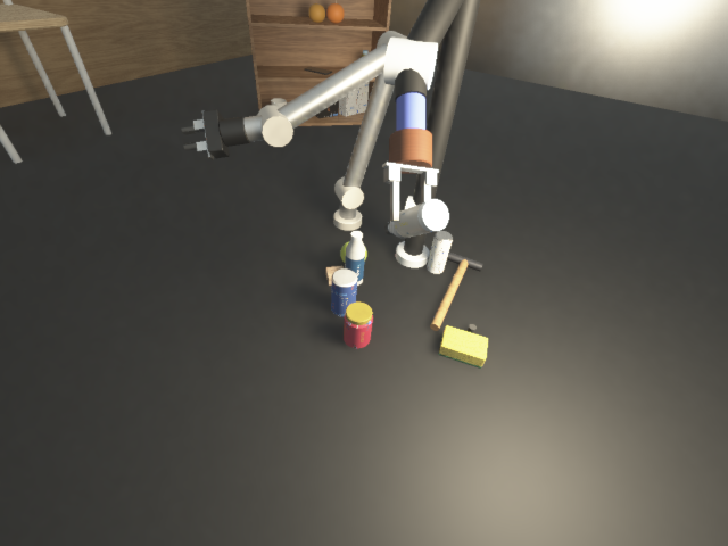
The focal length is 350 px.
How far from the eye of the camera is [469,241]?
1.254 meters

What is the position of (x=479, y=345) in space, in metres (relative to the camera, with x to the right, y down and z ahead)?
(0.283, 0.177, 0.870)

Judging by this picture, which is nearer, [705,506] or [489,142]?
[705,506]

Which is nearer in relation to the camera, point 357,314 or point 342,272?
point 357,314

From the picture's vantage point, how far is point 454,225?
4.338 ft

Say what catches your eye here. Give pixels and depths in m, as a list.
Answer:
- sponge (463, 347): 0.862 m
- bottle (420, 220): 0.613 m
- hammer (453, 287): 1.038 m
- can (439, 251): 1.050 m

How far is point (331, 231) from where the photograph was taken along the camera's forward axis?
4.081 feet

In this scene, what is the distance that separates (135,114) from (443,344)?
2.040 m

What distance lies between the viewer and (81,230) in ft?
3.792

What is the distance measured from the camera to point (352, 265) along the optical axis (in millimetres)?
998

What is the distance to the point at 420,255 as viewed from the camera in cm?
112.2

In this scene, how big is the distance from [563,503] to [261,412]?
0.611m

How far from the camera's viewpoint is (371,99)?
1.017 m

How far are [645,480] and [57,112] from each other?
2756 millimetres

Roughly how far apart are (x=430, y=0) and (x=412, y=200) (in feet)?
1.515

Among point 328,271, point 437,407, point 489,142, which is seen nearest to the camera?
point 437,407

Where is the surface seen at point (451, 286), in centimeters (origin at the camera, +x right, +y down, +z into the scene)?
(25.6, 3.8, 104.4)

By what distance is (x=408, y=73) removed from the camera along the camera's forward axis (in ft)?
2.198
